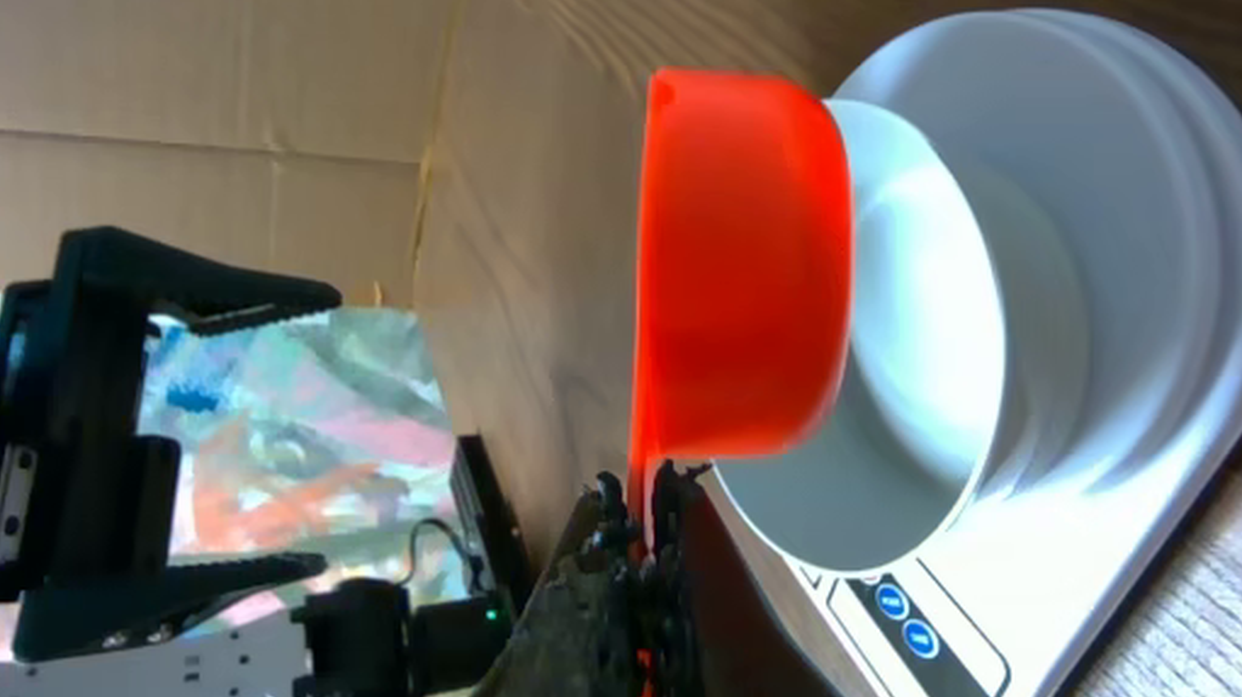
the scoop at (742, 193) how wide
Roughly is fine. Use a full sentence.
The real-world width of the scoop at (742, 193) is close to 3 cm.
